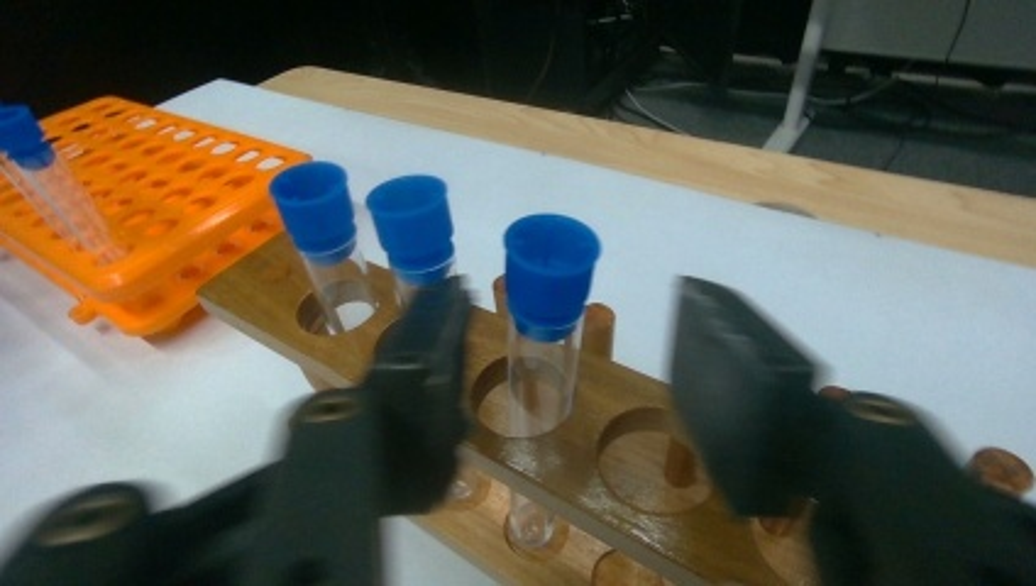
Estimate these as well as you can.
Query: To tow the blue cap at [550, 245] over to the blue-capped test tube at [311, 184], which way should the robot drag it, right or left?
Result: Left
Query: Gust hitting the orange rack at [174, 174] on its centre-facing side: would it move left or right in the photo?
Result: Left
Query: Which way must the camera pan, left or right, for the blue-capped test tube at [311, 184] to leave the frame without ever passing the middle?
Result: Right
